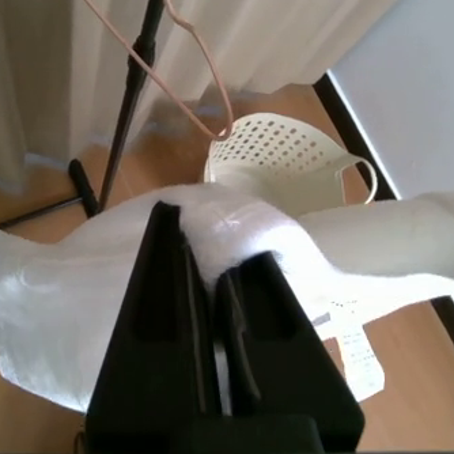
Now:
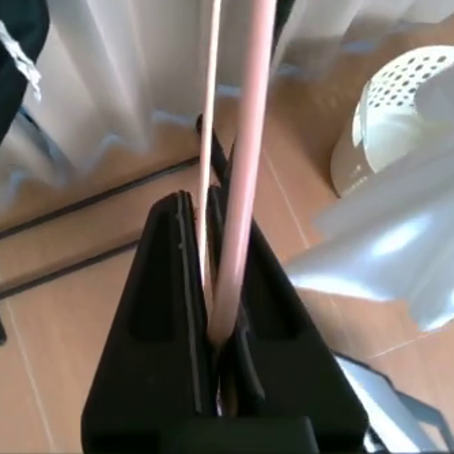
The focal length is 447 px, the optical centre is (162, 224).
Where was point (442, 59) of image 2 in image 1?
[271, 123]
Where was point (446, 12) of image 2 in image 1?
[276, 87]
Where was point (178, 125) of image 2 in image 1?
[51, 169]
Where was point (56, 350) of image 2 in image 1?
out of view
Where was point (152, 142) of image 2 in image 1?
[25, 184]
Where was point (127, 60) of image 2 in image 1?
[3, 106]
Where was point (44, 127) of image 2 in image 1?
out of view
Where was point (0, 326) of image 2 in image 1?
out of view
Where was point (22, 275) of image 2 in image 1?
out of view
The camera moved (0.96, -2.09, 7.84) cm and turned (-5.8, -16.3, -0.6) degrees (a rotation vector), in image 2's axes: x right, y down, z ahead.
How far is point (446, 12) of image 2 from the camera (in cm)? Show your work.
Match in image 1: (276, 87)
Lens distortion: small
Corrected for the turn = (276, 87) rotated by (5.8, 16.3, 0.6) degrees = (437, 16)
Disparity in x = 437 - 446 = -9 px, too small to triangulate
Estimated depth ~ 127.2 cm
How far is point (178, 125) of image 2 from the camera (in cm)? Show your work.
Match in image 1: (51, 169)
Lens distortion: small
Corrected for the turn = (51, 169) rotated by (5.8, 16.3, 0.6) degrees = (181, 124)
Disparity in x = 181 - 178 = 3 px, too small to triangulate
Estimated depth ~ 131.2 cm
